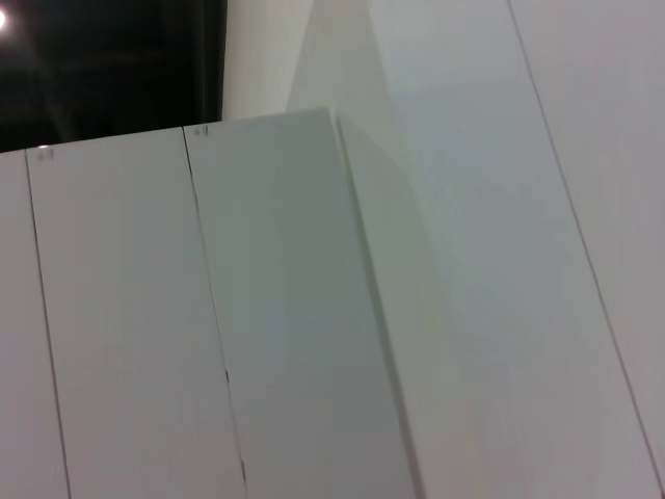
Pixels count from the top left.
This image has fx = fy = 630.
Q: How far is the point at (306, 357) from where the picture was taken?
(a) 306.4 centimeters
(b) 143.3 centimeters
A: b
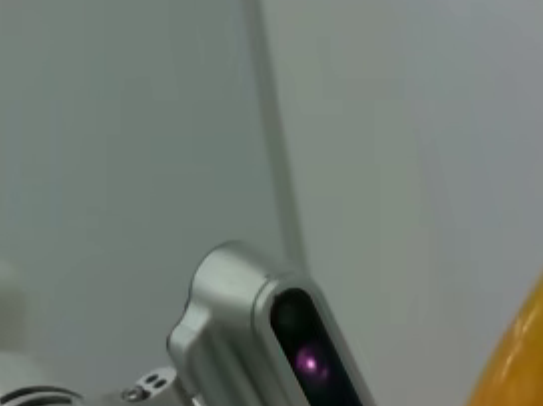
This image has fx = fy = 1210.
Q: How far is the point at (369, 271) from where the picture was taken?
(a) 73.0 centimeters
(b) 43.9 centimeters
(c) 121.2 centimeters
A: c
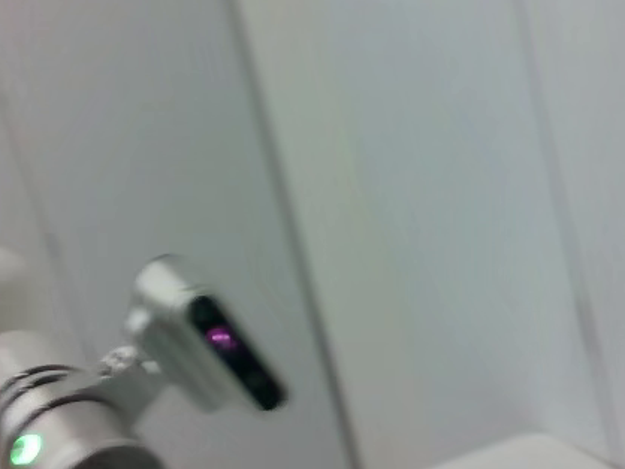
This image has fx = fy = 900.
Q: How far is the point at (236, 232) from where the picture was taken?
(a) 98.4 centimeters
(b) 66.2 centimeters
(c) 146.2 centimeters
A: c
